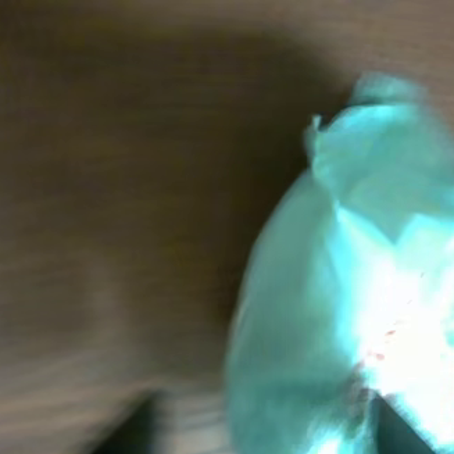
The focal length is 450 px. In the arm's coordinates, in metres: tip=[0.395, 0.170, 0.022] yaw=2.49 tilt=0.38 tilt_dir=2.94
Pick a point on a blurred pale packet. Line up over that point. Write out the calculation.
Blurred pale packet: pixel (375, 306)
Spot straight below the gripper: (257, 414)
Error right in the picture ≈ 0.020 m
Error up in the picture ≈ 0.027 m
Picture right, in the arm's axes = (cos(yaw), sin(yaw)) = (cos(2.49), sin(2.49)) = (-0.795, 0.606)
Picture up, in the arm's axes = (-sin(yaw), cos(yaw)) = (-0.606, -0.795)
Move = error right × picture right + error up × picture up = 0.020 × (-0.795, 0.606) + 0.027 × (-0.606, -0.795) = (-0.032, -0.009) m
New position = tip + move = (0.395, 0.170) + (-0.032, -0.009) = (0.363, 0.161) m
Distance to move = √((-0.032)² + (-0.009)²) = 0.033 m
Lined up already (within 0.02 m)? 0.033 ≥ 0.02, so no
